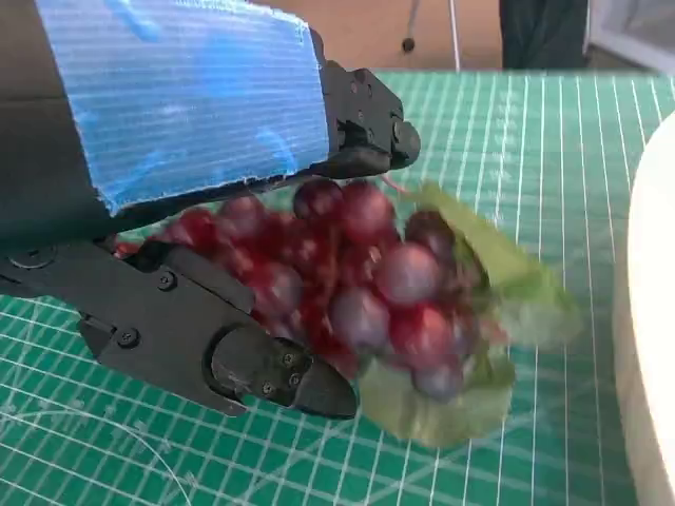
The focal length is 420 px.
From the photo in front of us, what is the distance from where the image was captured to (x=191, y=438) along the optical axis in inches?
6.00

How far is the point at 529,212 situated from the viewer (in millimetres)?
196

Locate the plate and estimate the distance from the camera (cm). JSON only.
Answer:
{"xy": [654, 315], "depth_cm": 9.9}

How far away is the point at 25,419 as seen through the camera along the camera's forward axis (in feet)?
0.548

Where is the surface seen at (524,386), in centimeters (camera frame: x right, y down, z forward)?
(6.7, 4.7, 14.6)

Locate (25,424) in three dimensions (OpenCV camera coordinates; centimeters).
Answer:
(-12.5, 6.8, 16.6)

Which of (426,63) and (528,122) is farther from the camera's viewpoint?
(426,63)

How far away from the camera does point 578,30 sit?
127.8 cm

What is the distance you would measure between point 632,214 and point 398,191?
0.117 meters

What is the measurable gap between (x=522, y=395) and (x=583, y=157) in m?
0.138

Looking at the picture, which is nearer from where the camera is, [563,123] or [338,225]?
[338,225]

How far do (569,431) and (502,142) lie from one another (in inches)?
6.10

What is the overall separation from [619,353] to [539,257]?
75 millimetres

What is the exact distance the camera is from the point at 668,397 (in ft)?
0.284

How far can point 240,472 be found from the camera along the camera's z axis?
142 millimetres

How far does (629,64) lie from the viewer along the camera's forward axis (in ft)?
5.268

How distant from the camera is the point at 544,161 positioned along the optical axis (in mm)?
216

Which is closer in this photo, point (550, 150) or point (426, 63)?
point (550, 150)
